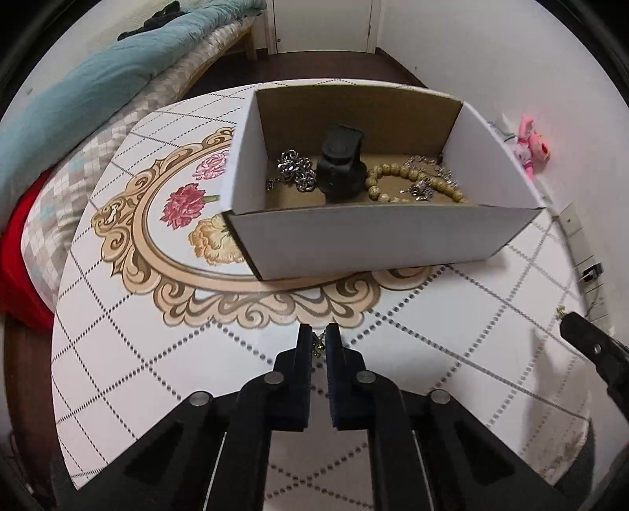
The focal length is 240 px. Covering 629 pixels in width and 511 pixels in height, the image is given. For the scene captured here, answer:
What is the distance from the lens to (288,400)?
2.79 inches

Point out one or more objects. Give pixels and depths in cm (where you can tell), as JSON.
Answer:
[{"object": "teal blanket", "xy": [98, 87]}, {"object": "gold scrollwork medallion", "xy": [130, 220], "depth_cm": 17.0}, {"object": "black watch", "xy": [340, 165], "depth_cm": 12.2}, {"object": "small gold earring", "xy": [319, 347]}, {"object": "silver chain", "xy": [295, 171]}, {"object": "open white cardboard box", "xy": [377, 240], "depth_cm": 11.5}]

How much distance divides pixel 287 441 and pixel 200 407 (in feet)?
0.244

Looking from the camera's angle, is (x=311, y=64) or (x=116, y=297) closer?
(x=116, y=297)

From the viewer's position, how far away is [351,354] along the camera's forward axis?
0.315ft

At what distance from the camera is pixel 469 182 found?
0.528 feet

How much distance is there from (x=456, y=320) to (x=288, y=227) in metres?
0.122

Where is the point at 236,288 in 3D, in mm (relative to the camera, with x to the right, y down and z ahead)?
(-51, 13, 146)

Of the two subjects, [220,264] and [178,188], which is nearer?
[220,264]

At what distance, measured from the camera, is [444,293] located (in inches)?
5.70

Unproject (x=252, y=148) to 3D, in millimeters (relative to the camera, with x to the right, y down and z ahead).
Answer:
(-38, -71, 128)

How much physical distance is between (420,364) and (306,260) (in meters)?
0.091

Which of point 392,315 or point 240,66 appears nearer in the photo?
point 392,315

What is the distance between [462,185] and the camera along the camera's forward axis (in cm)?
17.1

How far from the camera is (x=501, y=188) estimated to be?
0.412ft

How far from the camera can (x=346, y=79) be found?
0.892 feet

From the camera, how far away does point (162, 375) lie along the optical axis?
0.121 meters

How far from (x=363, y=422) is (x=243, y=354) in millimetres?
86
